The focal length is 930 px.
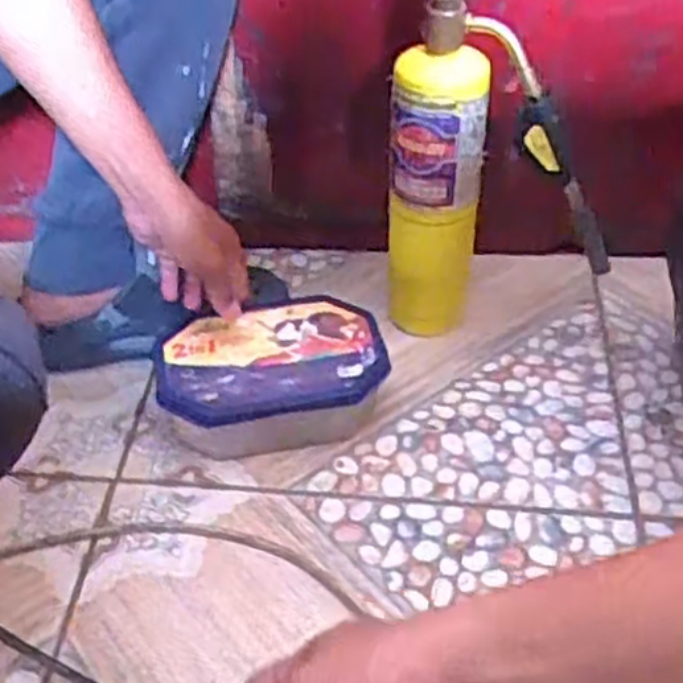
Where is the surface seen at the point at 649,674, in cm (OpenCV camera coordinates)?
(11.7, 12.6, 35.9)

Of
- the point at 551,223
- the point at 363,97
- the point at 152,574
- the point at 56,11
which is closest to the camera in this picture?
the point at 56,11

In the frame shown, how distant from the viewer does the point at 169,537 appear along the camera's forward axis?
69.6 centimetres

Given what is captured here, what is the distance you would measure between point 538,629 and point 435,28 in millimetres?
491

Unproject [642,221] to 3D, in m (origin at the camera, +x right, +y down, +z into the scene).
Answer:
(0.293, -0.117, 0.918)

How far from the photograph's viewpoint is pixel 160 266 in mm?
786

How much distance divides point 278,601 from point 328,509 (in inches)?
3.54

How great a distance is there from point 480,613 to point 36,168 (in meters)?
0.680

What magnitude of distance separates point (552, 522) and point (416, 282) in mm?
255

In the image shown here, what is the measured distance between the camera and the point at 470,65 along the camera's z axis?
2.341ft

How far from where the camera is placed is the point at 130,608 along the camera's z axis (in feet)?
2.146

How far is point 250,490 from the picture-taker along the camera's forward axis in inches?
28.65

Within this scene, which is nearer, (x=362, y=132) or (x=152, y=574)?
(x=152, y=574)

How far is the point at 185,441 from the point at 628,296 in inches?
17.61

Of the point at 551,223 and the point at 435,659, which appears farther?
the point at 551,223

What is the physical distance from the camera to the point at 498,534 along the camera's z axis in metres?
0.698

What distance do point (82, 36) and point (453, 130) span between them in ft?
0.932

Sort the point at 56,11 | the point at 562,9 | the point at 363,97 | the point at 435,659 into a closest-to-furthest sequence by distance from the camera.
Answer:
the point at 435,659
the point at 56,11
the point at 562,9
the point at 363,97

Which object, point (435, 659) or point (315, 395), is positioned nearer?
point (435, 659)

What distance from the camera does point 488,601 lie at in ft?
1.303

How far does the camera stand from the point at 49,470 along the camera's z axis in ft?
2.429

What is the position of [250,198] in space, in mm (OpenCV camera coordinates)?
(-92, -144, 937)

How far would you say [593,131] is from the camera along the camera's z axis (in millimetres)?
841
